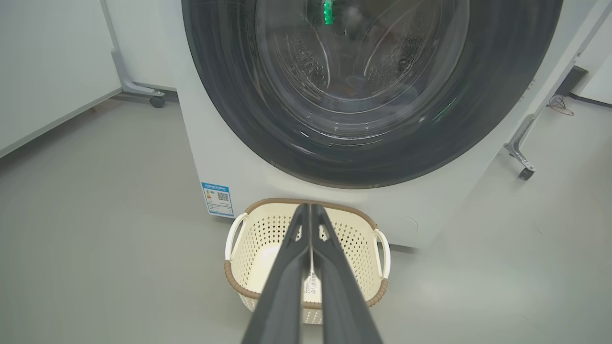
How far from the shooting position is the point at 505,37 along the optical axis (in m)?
0.29

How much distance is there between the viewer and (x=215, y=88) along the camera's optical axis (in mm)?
373

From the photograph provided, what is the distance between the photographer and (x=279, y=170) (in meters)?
0.49

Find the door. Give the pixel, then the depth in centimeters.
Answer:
[501,96], 32.2 centimeters

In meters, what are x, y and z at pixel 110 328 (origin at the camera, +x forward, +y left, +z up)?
(0.409, 0.362, -0.267)

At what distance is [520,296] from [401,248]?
12.40 inches

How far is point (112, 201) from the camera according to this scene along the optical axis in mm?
626

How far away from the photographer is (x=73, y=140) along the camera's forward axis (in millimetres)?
782

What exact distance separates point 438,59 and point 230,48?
0.32 m

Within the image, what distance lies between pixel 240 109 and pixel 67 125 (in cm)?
91.4

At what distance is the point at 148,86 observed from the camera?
0.99 m

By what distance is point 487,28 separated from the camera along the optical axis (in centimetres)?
28.9

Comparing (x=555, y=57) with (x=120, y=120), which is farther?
(x=120, y=120)

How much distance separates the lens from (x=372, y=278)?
0.45 metres

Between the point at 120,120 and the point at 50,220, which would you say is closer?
the point at 50,220

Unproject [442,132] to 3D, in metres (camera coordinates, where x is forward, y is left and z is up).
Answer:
(0.372, -0.217, 0.083)

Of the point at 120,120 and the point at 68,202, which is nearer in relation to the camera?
the point at 68,202

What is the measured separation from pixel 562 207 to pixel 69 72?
1.87 metres
